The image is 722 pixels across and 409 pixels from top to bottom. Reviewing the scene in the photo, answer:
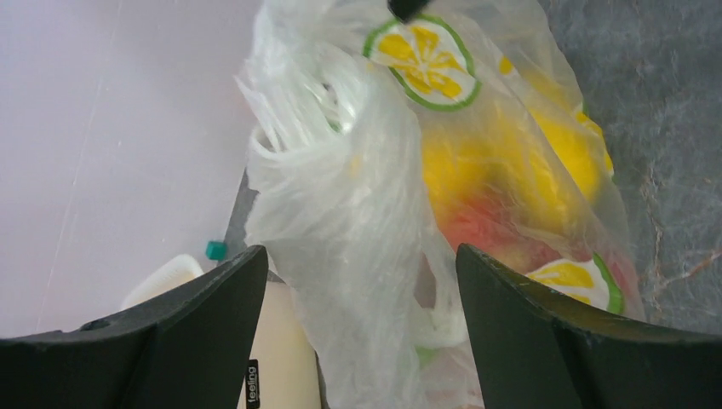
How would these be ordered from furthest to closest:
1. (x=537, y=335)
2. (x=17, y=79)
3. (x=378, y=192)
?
(x=17, y=79) > (x=378, y=192) > (x=537, y=335)

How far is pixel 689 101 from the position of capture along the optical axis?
233 millimetres

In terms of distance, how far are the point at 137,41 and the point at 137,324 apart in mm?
587

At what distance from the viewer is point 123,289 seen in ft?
1.960

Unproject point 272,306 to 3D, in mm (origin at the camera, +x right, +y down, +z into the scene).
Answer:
(-108, 115, 422)

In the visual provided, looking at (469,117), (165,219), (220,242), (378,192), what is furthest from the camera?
(220,242)

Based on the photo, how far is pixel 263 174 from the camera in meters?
0.155

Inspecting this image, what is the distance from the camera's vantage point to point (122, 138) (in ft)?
1.766

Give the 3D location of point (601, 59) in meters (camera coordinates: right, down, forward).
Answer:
(0.175, -0.110, 0.273)

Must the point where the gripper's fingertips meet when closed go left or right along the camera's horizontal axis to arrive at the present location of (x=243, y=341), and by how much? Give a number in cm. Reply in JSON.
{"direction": "left", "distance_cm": 3.7}

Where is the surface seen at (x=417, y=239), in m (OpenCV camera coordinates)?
(0.021, 0.014, 0.152)

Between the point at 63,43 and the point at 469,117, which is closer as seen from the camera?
the point at 469,117

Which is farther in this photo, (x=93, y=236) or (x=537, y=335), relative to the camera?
(x=93, y=236)

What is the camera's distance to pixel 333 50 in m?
0.155

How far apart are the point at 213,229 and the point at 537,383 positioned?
0.665 meters

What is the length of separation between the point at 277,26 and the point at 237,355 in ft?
0.412

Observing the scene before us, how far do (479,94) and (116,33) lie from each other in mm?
543

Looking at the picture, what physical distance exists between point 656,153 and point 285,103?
0.242m

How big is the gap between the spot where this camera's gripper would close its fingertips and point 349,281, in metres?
0.014

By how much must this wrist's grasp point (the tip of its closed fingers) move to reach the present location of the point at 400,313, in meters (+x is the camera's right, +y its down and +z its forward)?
(0.016, 0.027, 0.006)

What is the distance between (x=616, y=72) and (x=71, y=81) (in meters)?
0.619

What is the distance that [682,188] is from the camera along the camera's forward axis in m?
0.228

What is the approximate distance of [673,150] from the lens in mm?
235

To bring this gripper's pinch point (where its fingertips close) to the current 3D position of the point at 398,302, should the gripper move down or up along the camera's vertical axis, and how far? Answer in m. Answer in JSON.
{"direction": "down", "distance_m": 0.022}

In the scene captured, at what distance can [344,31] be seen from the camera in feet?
0.532

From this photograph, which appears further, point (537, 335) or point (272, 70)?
point (272, 70)

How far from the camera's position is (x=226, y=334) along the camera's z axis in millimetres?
101
